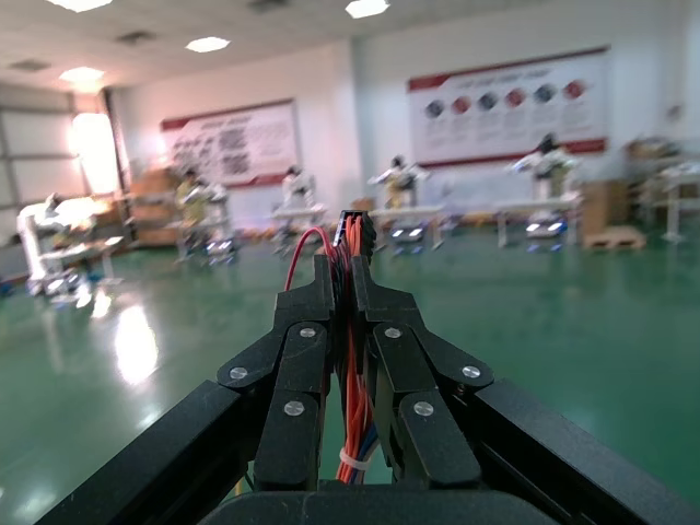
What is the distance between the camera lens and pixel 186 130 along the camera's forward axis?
9657 mm

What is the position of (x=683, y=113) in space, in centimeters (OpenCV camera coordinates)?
(542.9, -244.5, 827.0)

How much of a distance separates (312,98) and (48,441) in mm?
7789

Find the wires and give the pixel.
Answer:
[348,362]

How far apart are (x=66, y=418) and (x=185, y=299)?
108.35 inches

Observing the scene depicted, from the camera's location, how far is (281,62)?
29.779 ft

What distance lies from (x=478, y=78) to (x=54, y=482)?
28.722 ft

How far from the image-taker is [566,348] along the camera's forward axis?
368.0 centimetres

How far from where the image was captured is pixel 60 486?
228.1 centimetres

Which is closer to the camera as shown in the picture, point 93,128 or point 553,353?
point 553,353

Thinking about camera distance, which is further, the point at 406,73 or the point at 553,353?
the point at 406,73

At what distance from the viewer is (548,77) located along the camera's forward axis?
28.296 feet

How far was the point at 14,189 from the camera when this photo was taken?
8.198 metres

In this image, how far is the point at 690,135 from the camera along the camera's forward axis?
821.2cm

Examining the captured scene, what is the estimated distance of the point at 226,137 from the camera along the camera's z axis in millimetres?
9581

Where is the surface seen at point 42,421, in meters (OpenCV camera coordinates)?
(-2.011, 1.042, 2.922)

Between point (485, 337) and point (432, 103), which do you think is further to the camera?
point (432, 103)

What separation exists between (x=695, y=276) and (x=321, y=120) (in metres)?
6.434
